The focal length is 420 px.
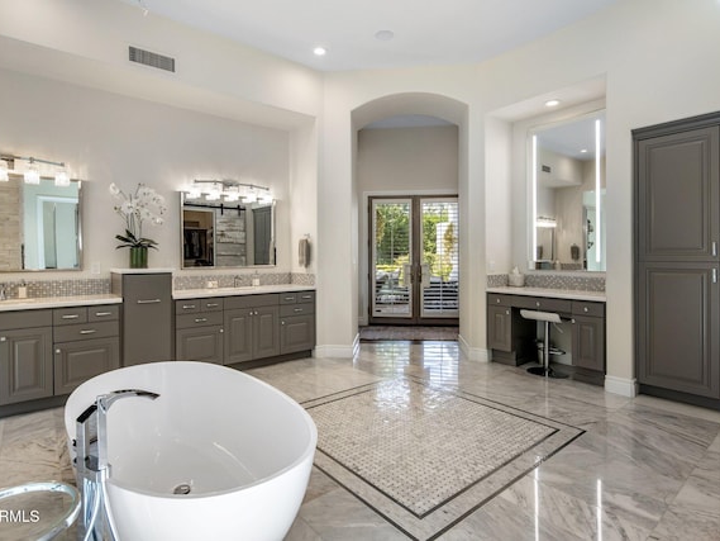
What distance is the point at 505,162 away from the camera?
5242 mm

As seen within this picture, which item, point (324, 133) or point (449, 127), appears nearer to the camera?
point (324, 133)

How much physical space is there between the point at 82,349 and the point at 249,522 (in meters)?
2.94

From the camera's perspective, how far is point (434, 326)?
7.70 meters

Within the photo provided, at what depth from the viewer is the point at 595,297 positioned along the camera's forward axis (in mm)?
4121

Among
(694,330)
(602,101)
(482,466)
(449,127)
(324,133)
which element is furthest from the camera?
(449,127)

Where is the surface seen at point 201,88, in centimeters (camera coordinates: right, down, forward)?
(-162, -186, 426)

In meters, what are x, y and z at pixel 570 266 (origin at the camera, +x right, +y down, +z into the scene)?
(2.39, -0.04, 4.82)

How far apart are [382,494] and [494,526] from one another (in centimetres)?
58

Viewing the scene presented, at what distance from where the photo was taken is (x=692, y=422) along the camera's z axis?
3.24 m

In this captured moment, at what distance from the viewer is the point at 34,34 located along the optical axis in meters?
3.31

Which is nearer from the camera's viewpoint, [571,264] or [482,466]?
[482,466]

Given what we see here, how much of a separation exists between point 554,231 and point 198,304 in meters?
4.13

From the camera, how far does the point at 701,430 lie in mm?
3103

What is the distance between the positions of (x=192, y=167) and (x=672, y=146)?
4.77 m

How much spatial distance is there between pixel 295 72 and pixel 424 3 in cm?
178

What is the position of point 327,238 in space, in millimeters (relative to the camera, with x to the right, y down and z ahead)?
(-418, -400, 5298)

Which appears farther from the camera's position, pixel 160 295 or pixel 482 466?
pixel 160 295

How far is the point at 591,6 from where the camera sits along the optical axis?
3.89 metres

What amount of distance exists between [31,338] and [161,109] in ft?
8.84

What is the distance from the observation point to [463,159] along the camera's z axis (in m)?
5.51

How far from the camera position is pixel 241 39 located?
4.42m

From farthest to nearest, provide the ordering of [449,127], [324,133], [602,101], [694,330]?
[449,127] → [324,133] → [602,101] → [694,330]
